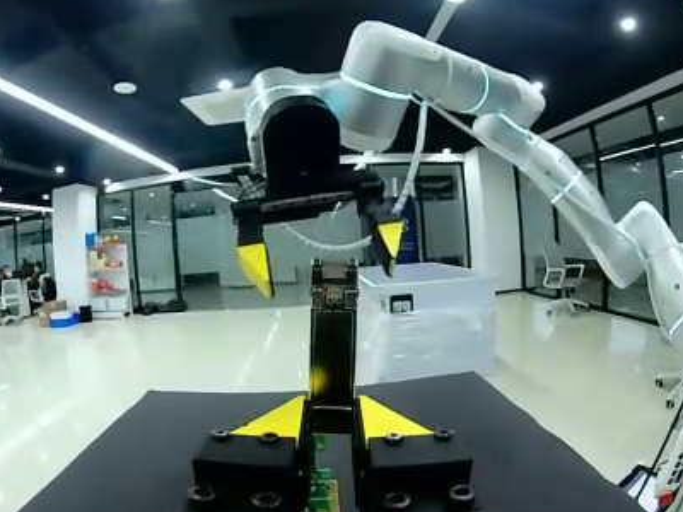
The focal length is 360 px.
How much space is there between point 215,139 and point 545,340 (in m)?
4.858

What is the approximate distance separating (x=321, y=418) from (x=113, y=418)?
256.8 cm

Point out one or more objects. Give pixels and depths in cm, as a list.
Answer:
- slim black optical module (333,337): 11.9 cm

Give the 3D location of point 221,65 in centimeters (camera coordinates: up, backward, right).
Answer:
(177.2, -287.3, -111.3)

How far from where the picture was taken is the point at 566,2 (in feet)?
5.944

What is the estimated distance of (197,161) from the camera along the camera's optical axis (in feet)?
18.268

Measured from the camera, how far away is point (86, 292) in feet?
16.001

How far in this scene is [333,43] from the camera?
8.940ft

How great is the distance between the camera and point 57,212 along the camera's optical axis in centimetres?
482.8

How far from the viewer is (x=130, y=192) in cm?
550.8

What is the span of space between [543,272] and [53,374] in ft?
21.497

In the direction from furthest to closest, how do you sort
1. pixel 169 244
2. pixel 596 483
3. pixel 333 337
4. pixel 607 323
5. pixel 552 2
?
1. pixel 169 244
2. pixel 607 323
3. pixel 552 2
4. pixel 596 483
5. pixel 333 337

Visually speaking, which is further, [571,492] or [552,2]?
[552,2]

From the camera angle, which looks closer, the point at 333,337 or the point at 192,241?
the point at 333,337

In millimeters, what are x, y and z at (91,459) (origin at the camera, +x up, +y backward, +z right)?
(-290, -360, -360)

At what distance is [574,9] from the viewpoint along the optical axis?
73.09 inches

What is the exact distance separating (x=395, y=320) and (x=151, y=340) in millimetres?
3125

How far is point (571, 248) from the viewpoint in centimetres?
457.4
